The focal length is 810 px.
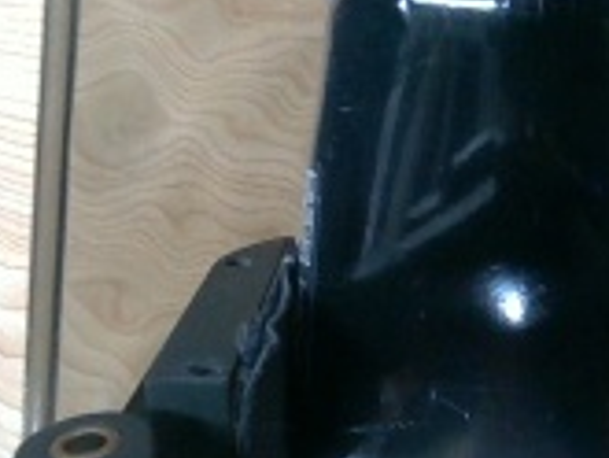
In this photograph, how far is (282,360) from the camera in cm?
8.3

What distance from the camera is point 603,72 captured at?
0.074 metres

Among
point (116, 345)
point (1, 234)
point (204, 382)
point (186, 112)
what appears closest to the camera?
point (204, 382)

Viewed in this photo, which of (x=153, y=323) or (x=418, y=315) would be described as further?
(x=153, y=323)

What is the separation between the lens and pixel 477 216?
3.02 inches

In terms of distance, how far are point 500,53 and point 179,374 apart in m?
0.042

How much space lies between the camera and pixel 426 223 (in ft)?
0.258

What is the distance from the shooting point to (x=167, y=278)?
19.5cm

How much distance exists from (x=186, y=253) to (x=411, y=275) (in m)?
0.116

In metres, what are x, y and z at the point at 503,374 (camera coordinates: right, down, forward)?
(0.020, 0.014, 0.077)

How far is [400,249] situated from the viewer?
0.080 meters

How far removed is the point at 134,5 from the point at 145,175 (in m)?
0.039

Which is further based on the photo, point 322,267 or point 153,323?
point 153,323

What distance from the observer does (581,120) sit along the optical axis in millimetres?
74

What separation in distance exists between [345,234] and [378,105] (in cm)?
1.4

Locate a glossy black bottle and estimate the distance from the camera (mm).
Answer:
[496, 238], 76 mm

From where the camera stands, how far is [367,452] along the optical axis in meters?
0.081

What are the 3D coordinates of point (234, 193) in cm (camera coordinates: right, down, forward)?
(-1.4, -0.7, 17.7)
